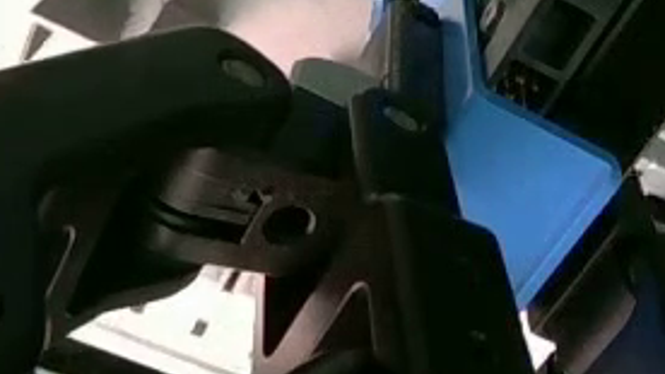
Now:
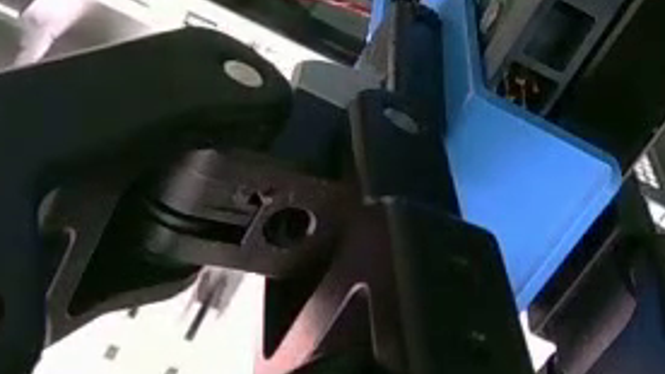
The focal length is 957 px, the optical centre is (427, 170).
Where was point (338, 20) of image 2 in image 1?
out of view
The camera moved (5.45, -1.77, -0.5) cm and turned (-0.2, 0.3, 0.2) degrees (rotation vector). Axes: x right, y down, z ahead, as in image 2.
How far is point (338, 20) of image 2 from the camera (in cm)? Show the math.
Match in image 1: out of view, so can't triangulate
Depth ≈ 31.7 cm
